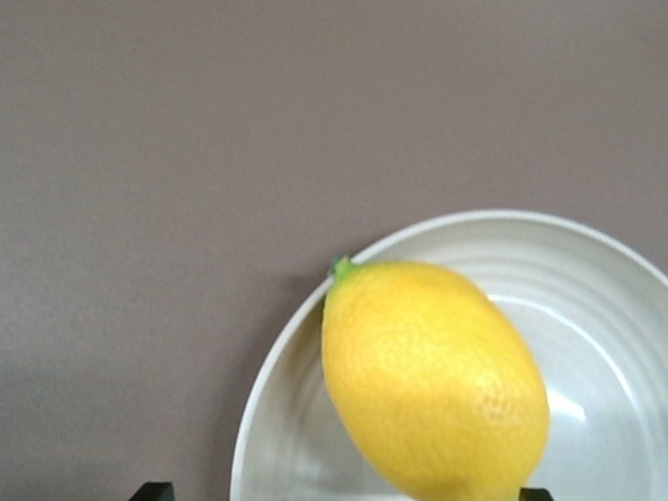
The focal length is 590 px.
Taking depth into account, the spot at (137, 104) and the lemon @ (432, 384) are 15 cm apart.
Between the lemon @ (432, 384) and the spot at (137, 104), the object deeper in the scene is the spot at (137, 104).
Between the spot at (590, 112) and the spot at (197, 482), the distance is 22 cm.
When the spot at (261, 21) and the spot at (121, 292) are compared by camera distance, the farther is the spot at (261, 21).
